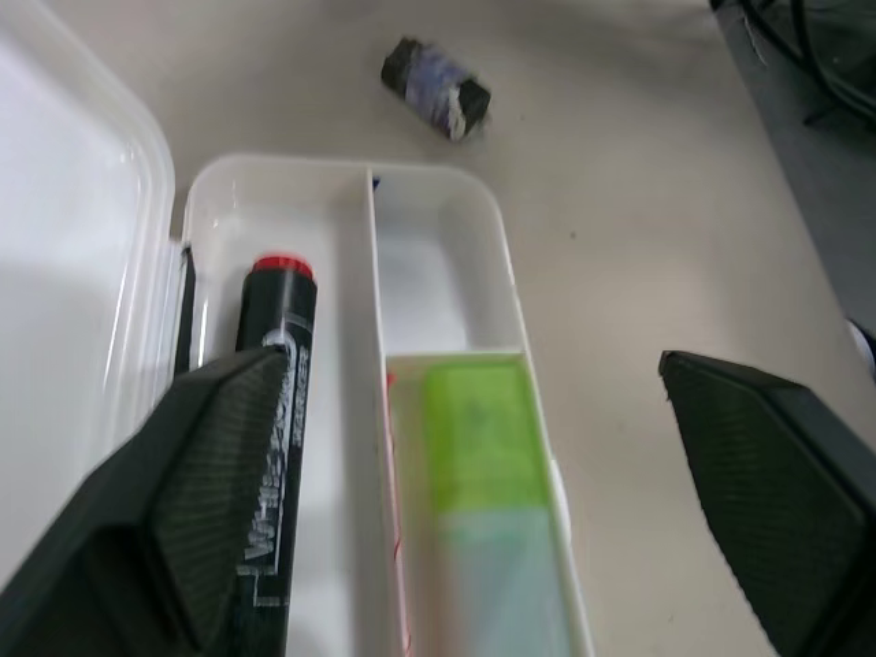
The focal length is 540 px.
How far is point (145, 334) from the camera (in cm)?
12.4
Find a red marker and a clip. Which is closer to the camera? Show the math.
Red marker: at (279, 303), depth ~ 13.6 cm
Clip: at (435, 89), depth ~ 18.7 cm
Compare the depths: 13.6 < 18.7
Closer: red marker
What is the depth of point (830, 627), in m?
0.06
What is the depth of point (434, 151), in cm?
18.9
